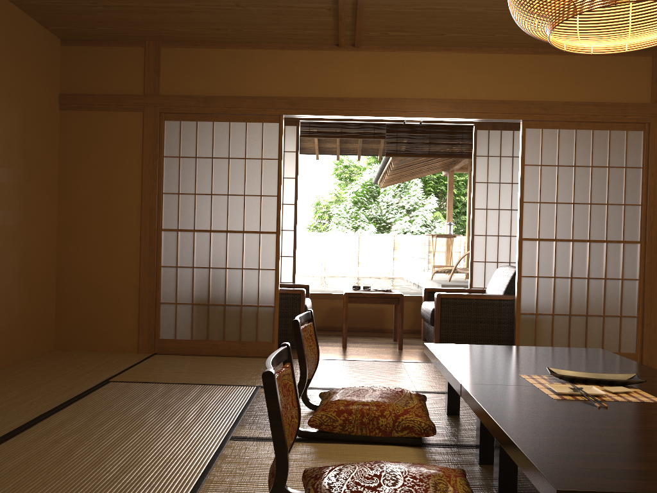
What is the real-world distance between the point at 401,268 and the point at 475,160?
6247 millimetres

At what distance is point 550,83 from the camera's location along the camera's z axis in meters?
4.48

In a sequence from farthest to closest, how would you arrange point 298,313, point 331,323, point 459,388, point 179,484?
point 331,323 → point 298,313 → point 459,388 → point 179,484

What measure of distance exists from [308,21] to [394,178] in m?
6.20

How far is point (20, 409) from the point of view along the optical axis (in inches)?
116

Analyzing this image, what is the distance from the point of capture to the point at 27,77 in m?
4.10

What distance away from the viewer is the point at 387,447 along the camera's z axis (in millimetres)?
2519

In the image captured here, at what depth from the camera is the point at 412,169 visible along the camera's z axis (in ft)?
31.3

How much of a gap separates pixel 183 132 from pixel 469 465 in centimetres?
712

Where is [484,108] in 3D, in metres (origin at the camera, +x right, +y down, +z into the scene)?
(1.23, -1.18, 4.48)

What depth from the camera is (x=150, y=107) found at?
4.54 meters

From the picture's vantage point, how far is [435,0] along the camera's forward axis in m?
3.68

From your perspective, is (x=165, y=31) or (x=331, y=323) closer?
(x=165, y=31)

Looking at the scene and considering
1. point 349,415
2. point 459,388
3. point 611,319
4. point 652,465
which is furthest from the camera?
point 611,319

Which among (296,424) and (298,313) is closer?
(296,424)

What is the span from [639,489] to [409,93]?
12.2 feet

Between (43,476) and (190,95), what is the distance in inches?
127

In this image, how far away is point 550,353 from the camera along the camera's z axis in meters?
3.00

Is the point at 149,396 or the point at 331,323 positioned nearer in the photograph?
the point at 149,396

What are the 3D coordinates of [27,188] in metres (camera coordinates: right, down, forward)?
(-2.19, -0.50, 4.14)

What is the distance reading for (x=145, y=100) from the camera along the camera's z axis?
14.9ft

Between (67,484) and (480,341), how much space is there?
3.60 metres

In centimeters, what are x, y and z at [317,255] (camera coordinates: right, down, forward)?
(-24, -6, 1232)
